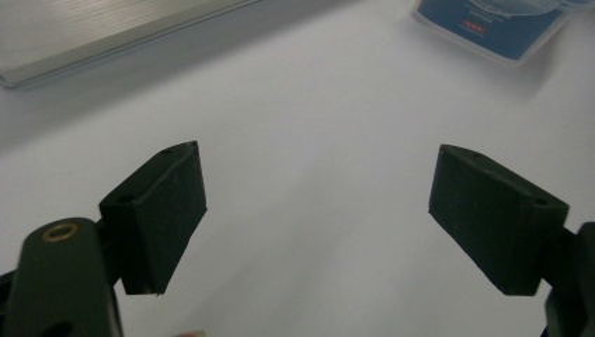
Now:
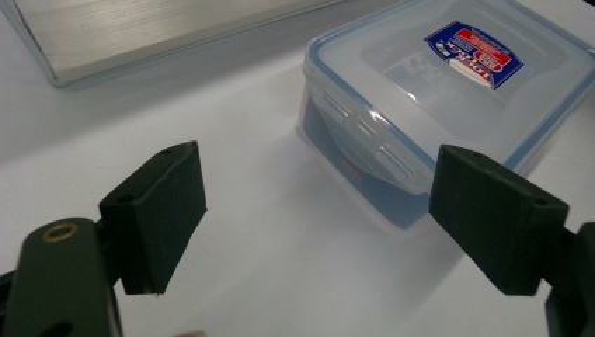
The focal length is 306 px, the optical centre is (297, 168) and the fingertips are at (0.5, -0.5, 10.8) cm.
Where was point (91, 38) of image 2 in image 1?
[42, 32]
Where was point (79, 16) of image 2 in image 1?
[29, 8]
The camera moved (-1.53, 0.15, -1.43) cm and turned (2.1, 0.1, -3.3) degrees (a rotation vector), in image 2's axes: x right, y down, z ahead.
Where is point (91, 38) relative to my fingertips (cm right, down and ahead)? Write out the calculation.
In image 1: (42, 32)
Lens distortion: small
Corrected for the turn = (42, 32) rotated by (-2.1, -0.1, 3.3) degrees = (53, 31)
Parallax in x = 53 − 91 = -38 px
Pixels from centre = 53 − 297 = -244 px
Depth = (focal length × move right − pixels from centre × move ahead) / parallax = (306 × (-1.53) − (-244) × (-1.43)) / (-38) = (-468.18 − 348.92) / (-38) = -817.1 / (-38) = 21.5 cm
Right of the camera ≈ -14.6 cm
Down from the camera ≈ -9.3 cm
Offset = (right, down, depth) − fingertips = (-14.6, -9.3, 21.5) − (0.5, -0.5, 10.8) = (-15.1, -8.8, 10.7) cm
Is that point where the fingertips would close? no
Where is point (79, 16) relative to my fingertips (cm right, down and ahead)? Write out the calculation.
In image 1: (29, 8)
Lens distortion: small
Corrected for the turn = (29, 8) rotated by (-2.1, -0.1, 3.3) degrees = (42, 7)
Parallax in x = 42 − 79 = -37 px
Pixels from centre = 42 − 297 = -255 px
Depth = (focal length × move right − pixels from centre × move ahead) / parallax = (306 × (-1.53) − (-255) × (-1.43)) / (-37) = (-468.18 − 364.65) / (-37) = -832.83 / (-37) = 22.5 cm
Right of the camera ≈ -16.3 cm
Down from the camera ≈ -11.4 cm
Offset = (right, down, depth) − fingertips = (-16.3, -11.4, 22.5) − (0.5, -0.5, 10.8) = (-16.8, -10.9, 11.7) cm
Is that point where the fingertips would close? no
